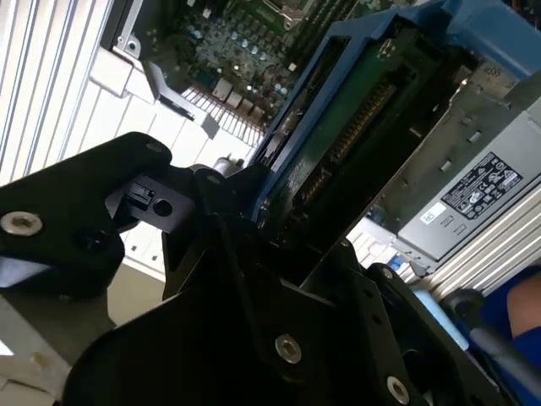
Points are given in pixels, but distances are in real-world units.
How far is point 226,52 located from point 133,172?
1.221 ft

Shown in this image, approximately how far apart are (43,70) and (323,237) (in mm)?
514

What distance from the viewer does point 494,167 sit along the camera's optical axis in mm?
327

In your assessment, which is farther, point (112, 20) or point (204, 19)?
point (204, 19)

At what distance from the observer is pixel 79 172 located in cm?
8.1

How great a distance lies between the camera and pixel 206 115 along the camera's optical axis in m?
0.32

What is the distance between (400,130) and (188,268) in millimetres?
69

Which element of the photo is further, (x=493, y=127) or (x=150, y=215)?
(x=493, y=127)

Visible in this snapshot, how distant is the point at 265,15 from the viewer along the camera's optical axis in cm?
39.3

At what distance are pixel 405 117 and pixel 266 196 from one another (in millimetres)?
56

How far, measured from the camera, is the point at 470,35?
75 mm

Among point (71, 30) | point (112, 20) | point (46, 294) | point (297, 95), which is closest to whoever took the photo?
point (46, 294)

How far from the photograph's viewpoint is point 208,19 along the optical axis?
0.39m

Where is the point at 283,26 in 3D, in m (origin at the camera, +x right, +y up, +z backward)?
(0.015, 0.215, -0.397)

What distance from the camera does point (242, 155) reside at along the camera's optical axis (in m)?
0.32

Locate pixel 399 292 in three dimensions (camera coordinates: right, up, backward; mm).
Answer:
(42, -28, -108)

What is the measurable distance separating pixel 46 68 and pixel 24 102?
6.6 centimetres

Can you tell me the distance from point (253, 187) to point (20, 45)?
19.18 inches

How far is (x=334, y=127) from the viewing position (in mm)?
102

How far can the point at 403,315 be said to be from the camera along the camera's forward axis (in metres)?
0.10

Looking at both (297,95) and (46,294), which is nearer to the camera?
(46,294)

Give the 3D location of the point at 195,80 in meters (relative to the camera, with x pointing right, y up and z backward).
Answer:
(-0.094, 0.156, -0.414)

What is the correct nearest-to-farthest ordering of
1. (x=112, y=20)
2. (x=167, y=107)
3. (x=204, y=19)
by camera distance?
1. (x=112, y=20)
2. (x=167, y=107)
3. (x=204, y=19)
